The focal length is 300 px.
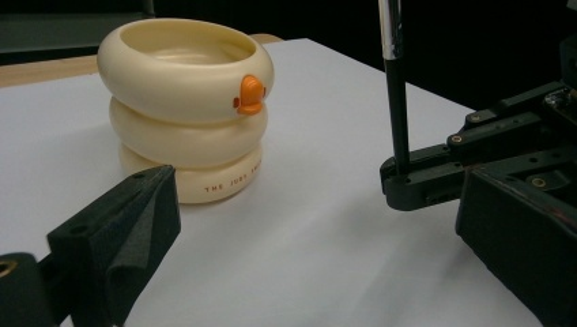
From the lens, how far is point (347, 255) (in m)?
0.199

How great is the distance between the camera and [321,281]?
0.180 meters

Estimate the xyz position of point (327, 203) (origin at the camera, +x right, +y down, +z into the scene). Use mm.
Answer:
(32, 32, 232)

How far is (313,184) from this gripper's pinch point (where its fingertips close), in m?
0.136

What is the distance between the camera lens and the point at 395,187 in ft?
0.517

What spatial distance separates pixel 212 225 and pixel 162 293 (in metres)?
0.052

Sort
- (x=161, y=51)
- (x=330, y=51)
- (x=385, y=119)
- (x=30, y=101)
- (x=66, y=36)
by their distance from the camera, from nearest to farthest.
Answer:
(x=161, y=51), (x=30, y=101), (x=385, y=119), (x=330, y=51), (x=66, y=36)

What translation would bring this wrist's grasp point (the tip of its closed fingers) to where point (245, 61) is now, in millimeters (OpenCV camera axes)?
(-34, -64, 54)

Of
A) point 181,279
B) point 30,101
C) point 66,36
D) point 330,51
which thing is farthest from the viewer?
point 66,36

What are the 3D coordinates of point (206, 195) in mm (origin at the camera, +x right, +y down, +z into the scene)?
(-53, 21, 194)

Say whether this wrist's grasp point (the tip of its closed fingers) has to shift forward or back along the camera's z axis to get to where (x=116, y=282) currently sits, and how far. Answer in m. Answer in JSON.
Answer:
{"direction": "back", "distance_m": 0.050}

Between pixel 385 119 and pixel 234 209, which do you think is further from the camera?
pixel 385 119

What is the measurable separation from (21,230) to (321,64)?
1.396 feet

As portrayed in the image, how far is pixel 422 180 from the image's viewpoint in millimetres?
154

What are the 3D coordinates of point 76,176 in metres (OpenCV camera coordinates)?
(-0.149, 0.010, 0.208)

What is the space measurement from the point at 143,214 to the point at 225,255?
11.7 centimetres

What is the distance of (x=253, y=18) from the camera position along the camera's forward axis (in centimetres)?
145.3

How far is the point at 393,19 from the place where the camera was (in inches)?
4.26

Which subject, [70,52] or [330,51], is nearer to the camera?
[330,51]

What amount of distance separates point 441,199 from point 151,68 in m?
0.167

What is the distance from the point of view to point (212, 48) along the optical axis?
0.222m

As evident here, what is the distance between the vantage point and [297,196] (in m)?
0.232

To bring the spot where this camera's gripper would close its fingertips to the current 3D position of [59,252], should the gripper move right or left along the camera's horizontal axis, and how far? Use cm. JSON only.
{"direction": "left", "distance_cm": 5.4}

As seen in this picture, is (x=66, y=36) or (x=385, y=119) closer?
(x=385, y=119)

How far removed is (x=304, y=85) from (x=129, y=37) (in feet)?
0.837

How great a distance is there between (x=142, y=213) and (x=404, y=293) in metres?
0.171

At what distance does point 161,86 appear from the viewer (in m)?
0.148
